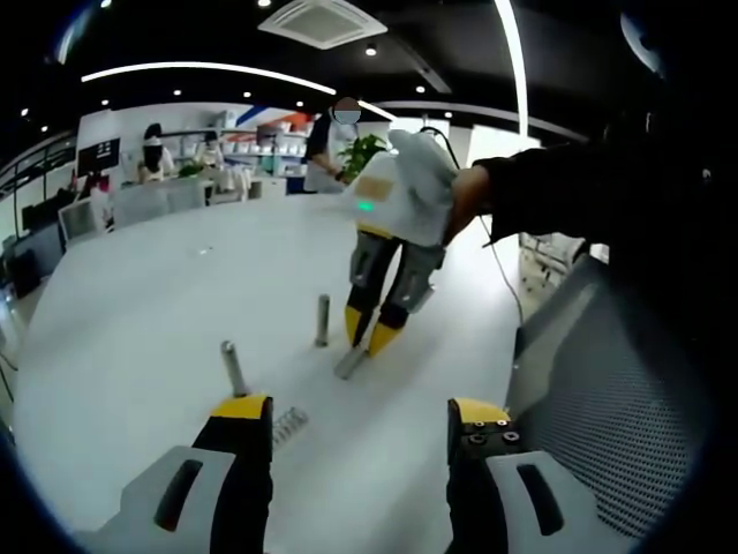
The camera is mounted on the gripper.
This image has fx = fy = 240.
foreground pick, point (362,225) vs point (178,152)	point (362,225)
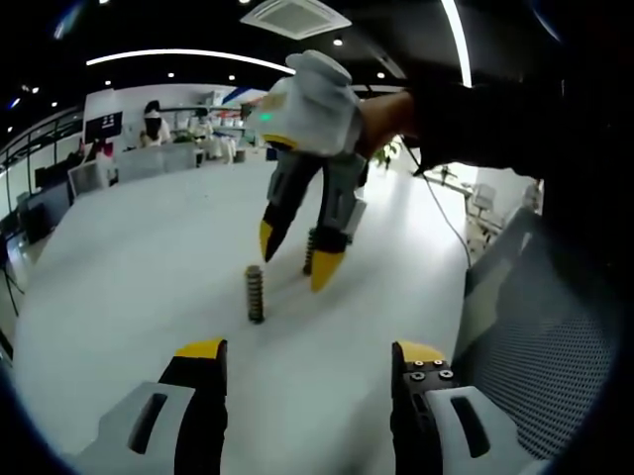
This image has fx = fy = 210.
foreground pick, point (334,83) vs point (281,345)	point (334,83)
